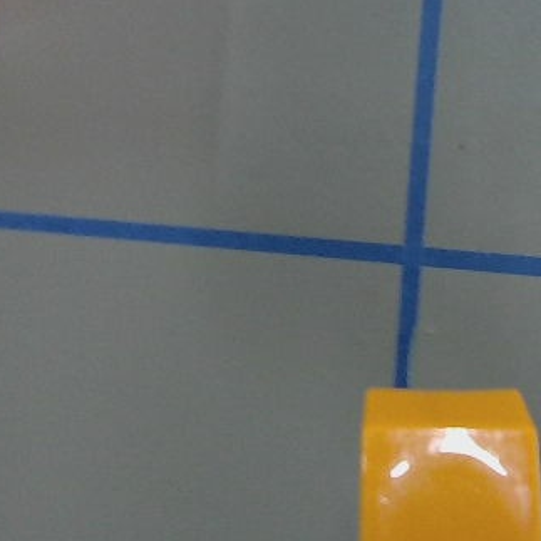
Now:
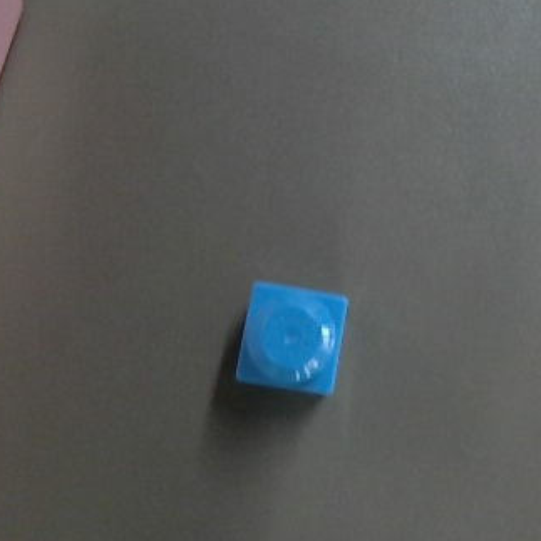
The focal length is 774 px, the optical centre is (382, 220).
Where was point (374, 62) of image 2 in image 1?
out of view
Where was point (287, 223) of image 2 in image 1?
out of view
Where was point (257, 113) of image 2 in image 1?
out of view
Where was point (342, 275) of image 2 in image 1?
out of view
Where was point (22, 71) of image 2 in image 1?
out of view
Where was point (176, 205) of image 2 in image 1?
out of view
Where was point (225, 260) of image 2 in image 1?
out of view
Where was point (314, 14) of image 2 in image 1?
out of view
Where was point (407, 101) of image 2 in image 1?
out of view
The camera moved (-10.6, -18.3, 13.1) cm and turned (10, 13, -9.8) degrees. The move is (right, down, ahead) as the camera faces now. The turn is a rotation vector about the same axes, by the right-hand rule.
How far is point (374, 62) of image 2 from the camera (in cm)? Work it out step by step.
In image 1: out of view, so can't triangulate
Estimated depth ~ 30.4 cm
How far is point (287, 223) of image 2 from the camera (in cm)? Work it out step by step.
In image 1: out of view, so can't triangulate
Estimated depth ~ 29.0 cm
